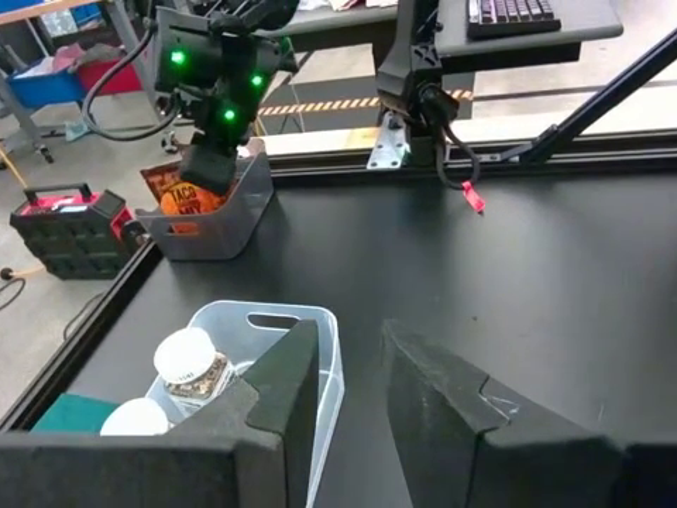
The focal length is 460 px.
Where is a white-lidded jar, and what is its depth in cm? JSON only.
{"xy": [137, 418], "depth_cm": 31.2}
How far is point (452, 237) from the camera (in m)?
0.553
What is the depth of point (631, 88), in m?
0.519
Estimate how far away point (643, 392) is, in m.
0.361
